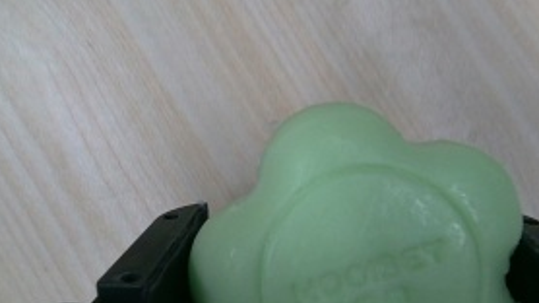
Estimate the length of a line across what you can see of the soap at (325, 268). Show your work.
Physical size ≈ 5.0 cm
Edge pixels: (190, 268), (507, 268)
Size in pixels = 507 − 190 = 317 px
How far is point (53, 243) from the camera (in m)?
0.122
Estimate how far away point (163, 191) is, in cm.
12.3
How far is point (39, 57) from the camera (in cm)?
12.0
